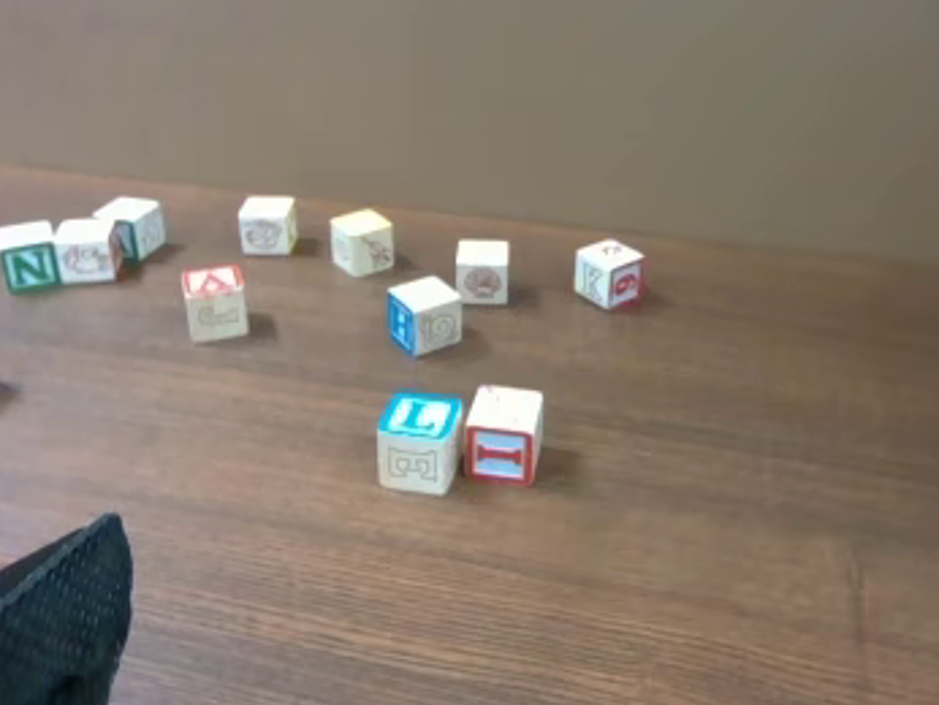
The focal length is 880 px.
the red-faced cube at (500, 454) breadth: 3cm
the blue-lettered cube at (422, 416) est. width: 3cm
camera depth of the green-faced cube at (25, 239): 52cm
